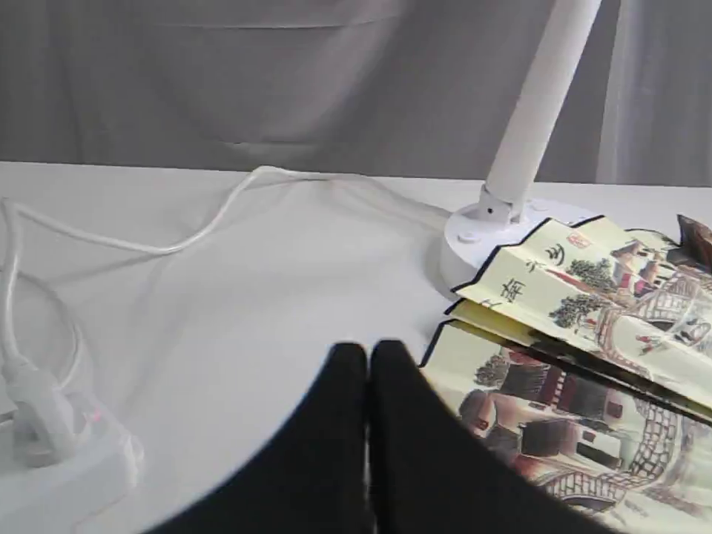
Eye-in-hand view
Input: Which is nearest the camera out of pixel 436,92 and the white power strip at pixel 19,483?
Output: white power strip at pixel 19,483
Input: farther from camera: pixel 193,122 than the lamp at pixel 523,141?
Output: Yes.
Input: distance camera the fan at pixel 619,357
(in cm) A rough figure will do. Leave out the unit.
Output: 41
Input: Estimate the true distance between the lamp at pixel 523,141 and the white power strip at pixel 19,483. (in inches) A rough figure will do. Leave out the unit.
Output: 15
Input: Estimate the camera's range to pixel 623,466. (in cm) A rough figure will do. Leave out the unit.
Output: 36
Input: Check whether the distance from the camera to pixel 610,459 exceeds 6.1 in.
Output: Yes.
